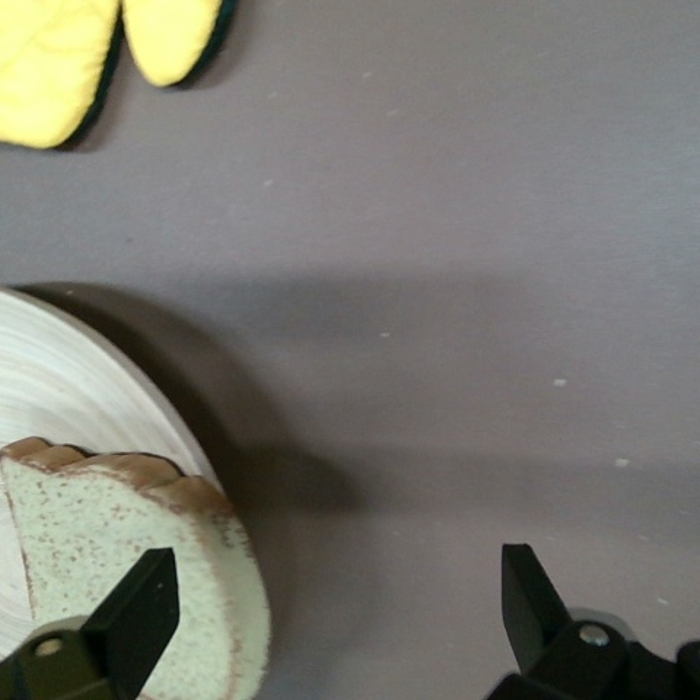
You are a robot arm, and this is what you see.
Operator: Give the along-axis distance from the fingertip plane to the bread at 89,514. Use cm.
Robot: About 7.7 centimetres, forward only.
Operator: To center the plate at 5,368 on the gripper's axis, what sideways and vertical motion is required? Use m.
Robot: Move the gripper 0.158 metres to the left and 0.041 metres up.
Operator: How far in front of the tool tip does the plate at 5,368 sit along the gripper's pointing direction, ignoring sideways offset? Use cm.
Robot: I'd say 9.9 centimetres.
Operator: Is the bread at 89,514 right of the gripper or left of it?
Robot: Left!
